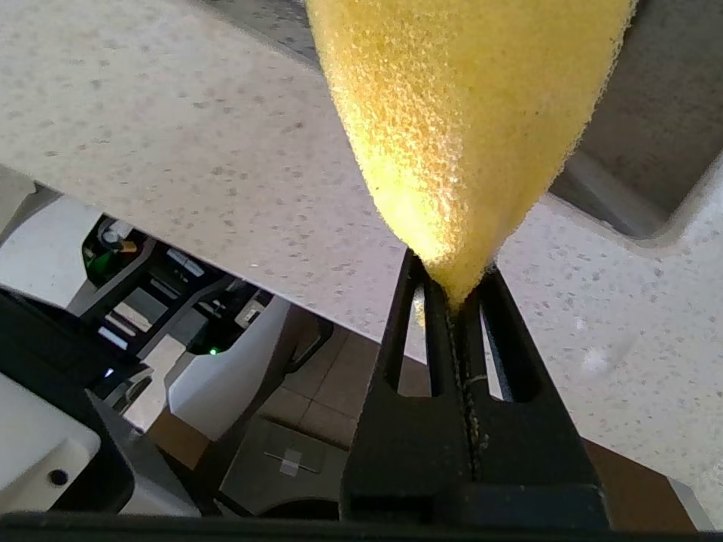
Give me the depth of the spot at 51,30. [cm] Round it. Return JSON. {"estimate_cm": 21}
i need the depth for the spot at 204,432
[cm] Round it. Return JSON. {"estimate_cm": 111}
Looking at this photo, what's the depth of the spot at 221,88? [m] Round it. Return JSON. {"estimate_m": 0.21}
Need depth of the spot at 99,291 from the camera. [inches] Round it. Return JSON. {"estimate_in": 34}
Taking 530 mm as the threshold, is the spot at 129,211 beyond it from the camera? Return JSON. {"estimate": false}
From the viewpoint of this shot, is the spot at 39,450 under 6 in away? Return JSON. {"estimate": false}
